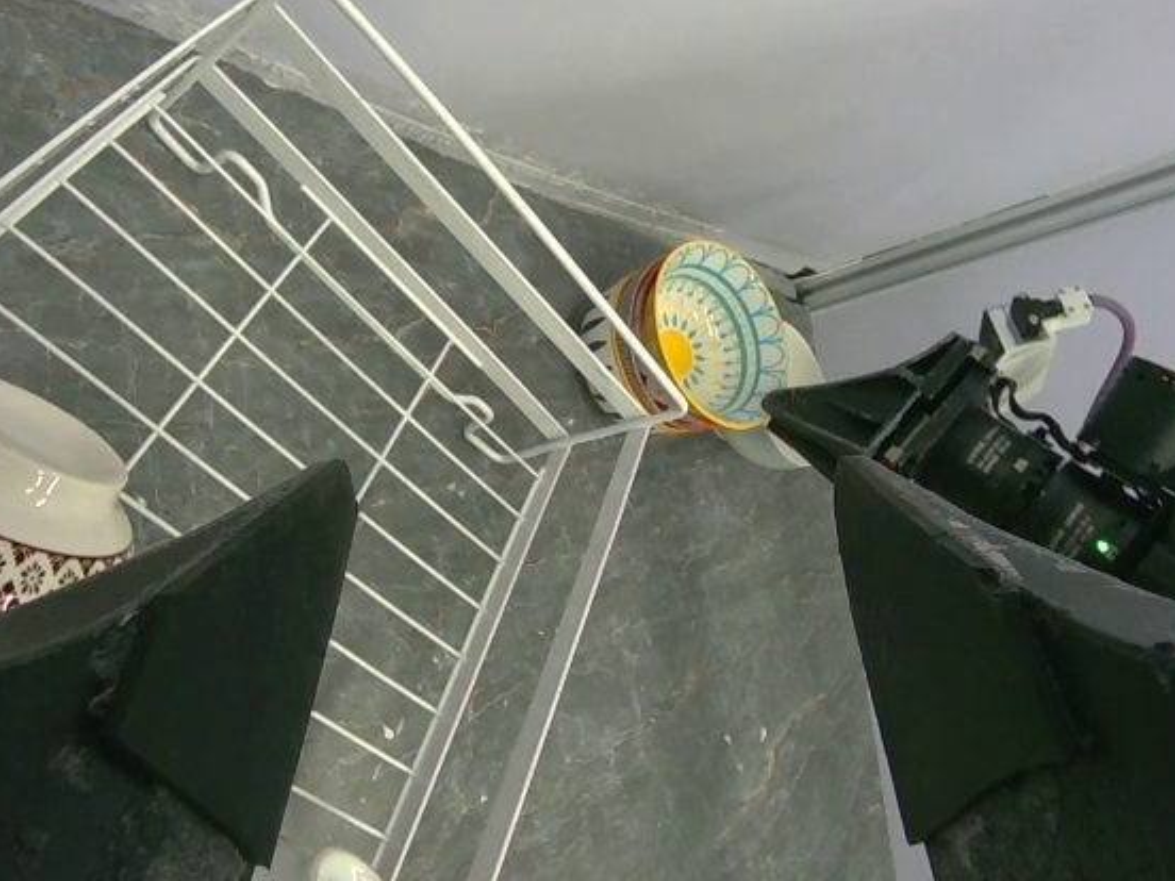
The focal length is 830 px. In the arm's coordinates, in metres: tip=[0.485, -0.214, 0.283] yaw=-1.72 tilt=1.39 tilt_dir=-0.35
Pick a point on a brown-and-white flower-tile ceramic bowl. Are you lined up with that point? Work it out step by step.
Brown-and-white flower-tile ceramic bowl: pixel (15, 488)
Spot straight below the gripper: (80, 618)
Error right in the image ≈ -0.058 m
Error up in the image ≈ 0.012 m
Image right, in the arm's axes = (cos(yaw), sin(yaw)) = (cos(-1.72), sin(-1.72)) = (-0.149, -0.989)
Image up, in the arm's axes = (-sin(yaw), cos(yaw)) = (0.989, -0.149)
Move = error right × image right + error up × image up = -0.058 × (-0.149, -0.989) + 0.012 × (0.989, -0.149) = (0.021, 0.056) m
New position = tip + move = (0.485, -0.214) + (0.021, 0.056) = (0.506, -0.158) m
Length of the move = √(0.021² + 0.056²) = 0.060 m
Lined up (within 0.02 m)? 0.060 ≥ 0.02, so no
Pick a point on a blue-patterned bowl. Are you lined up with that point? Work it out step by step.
Blue-patterned bowl: pixel (714, 318)
Spot straight below the gripper: (80, 618)
Error right in the image ≈ 0.326 m
Error up in the image ≈ 0.224 m
Image right, in the arm's axes = (cos(yaw), sin(yaw)) = (cos(-1.72), sin(-1.72)) = (-0.149, -0.989)
Image up, in the arm's axes = (-sin(yaw), cos(yaw)) = (0.989, -0.149)
Move = error right × image right + error up × image up = 0.326 × (-0.149, -0.989) + 0.224 × (0.989, -0.149) = (0.173, -0.356) m
New position = tip + move = (0.485, -0.214) + (0.173, -0.356) = (0.658, -0.570) m
Length of the move = √(0.173² + (-0.356)²) = 0.396 m
Lined up (within 0.02 m)? 0.396 ≥ 0.02, so no
